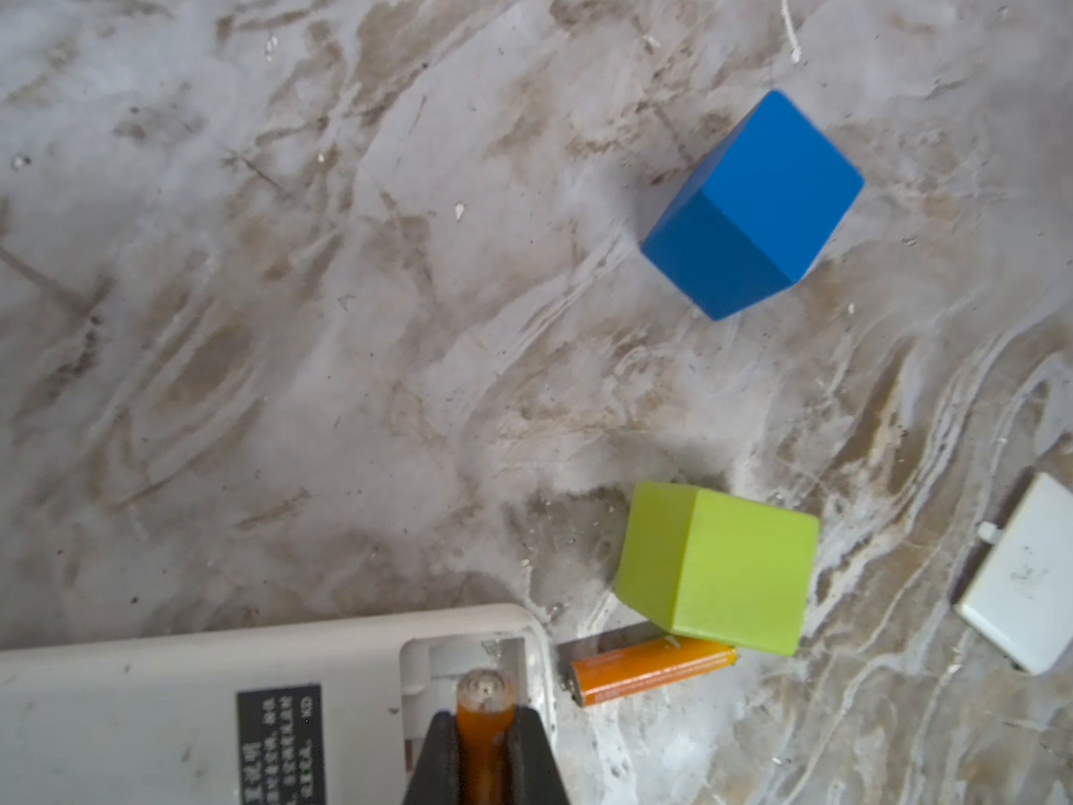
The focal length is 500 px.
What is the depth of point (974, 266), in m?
0.15
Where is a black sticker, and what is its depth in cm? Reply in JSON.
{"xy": [281, 715], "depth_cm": 10.6}
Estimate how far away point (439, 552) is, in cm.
13.0
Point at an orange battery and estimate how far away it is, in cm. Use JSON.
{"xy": [625, 671], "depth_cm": 12.6}
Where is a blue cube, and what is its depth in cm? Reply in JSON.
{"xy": [739, 235], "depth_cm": 11.1}
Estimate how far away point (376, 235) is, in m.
0.13
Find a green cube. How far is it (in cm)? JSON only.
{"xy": [714, 569], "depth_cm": 10.8}
